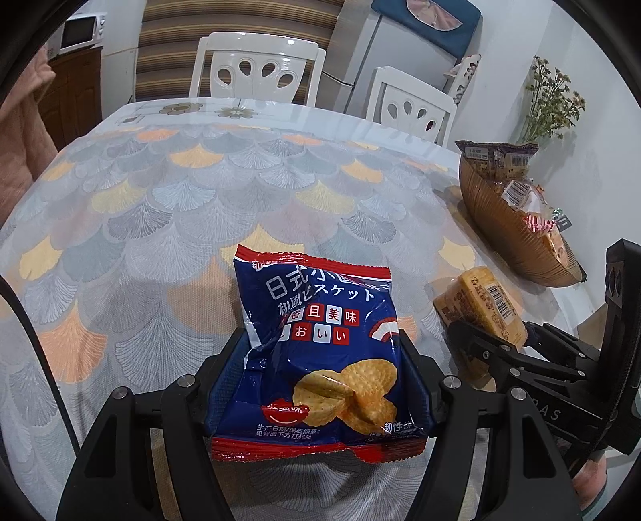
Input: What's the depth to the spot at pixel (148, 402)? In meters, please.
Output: 0.060 meters
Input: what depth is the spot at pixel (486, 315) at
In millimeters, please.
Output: 133 millimeters
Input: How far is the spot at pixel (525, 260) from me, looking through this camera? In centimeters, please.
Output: 20.1 centimeters
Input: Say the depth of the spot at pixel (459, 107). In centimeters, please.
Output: 71.1 centimeters
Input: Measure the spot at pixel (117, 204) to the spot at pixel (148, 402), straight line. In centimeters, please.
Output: 16.8 centimeters
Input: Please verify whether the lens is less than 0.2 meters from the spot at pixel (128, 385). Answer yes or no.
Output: yes
